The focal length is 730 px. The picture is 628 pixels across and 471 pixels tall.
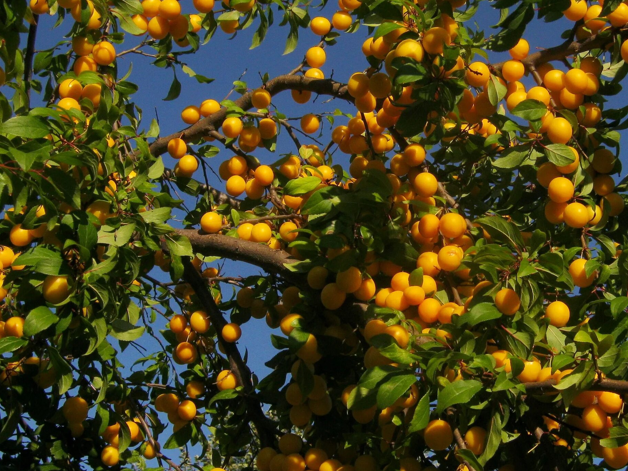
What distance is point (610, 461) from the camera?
230cm

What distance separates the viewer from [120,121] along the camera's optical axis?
3.83 metres

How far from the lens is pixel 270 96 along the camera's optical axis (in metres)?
3.80

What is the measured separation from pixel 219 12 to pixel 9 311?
68.6 inches

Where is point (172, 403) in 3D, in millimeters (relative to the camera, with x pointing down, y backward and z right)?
(809, -3649, -677)

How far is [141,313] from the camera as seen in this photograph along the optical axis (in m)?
3.53

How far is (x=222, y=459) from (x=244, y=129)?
5.89 ft

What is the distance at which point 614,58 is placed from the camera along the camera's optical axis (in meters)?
2.63

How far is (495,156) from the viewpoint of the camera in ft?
10.2

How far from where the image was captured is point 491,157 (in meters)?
3.19

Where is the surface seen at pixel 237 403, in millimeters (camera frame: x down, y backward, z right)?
(779, -3476, -350)

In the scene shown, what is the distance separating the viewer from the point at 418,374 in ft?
7.71

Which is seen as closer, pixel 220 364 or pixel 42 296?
pixel 42 296

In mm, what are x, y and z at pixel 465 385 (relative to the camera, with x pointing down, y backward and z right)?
(433, -2109, 439)

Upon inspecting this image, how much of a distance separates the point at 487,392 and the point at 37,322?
4.76ft

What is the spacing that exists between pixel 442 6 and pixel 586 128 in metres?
0.73

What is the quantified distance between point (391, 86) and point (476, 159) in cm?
58

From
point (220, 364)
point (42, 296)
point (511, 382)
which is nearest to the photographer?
point (511, 382)

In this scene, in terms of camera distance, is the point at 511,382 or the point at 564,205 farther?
the point at 564,205

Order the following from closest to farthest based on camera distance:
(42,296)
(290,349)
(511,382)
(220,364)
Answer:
(511,382)
(42,296)
(290,349)
(220,364)

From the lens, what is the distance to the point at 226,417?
4.03 meters

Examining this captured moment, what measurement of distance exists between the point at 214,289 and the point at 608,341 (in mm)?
2822
